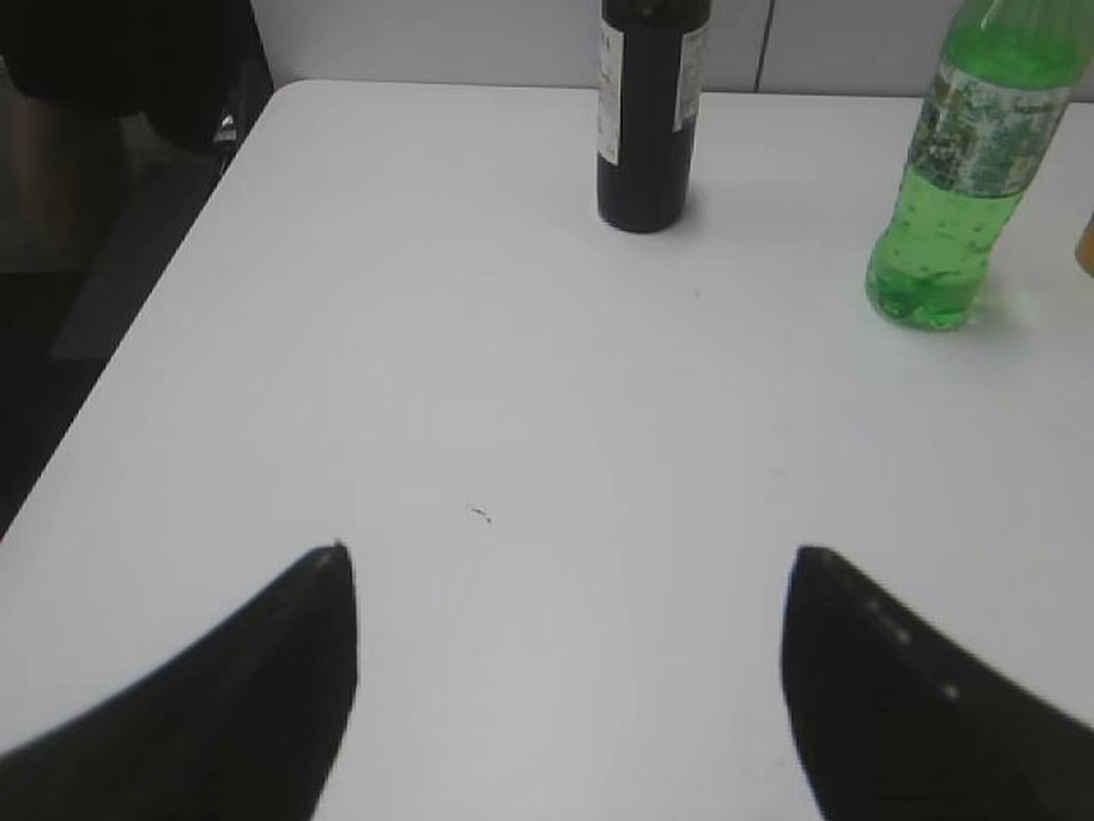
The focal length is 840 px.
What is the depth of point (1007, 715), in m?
0.077
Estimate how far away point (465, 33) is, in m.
0.625
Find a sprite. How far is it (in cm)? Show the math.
Location: (970, 171)
Opposite edges: (917, 125), (1033, 180)
Size in pixels = √((1033 - 917)² + (180 - 125)²) = 128 px
Physical size ≈ 5.7 cm
Distance = focal length · physical size / size in pixels = 840 · 5.7 / 128 = 37.4 cm
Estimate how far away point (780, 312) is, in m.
0.484
